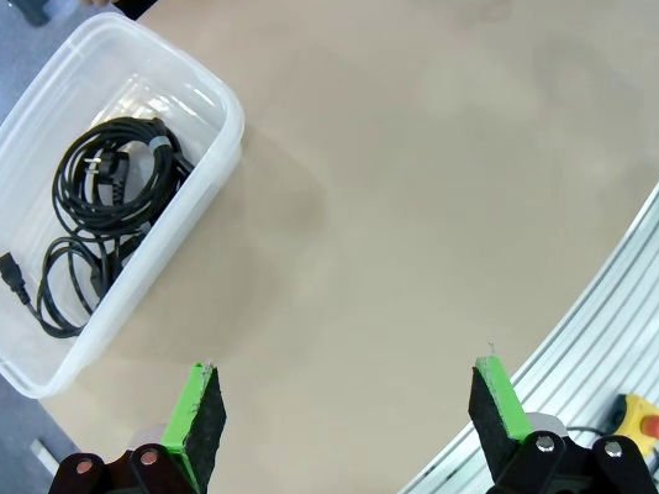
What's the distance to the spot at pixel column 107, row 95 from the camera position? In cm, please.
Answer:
43.8cm or so.
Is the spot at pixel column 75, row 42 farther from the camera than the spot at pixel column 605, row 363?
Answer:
no
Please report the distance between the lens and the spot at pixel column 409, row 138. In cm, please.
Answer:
It's 45.1cm away.
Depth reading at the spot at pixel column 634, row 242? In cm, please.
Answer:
Roughly 58.4cm from the viewpoint.
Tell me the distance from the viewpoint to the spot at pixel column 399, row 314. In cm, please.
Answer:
The depth is 44.0cm.
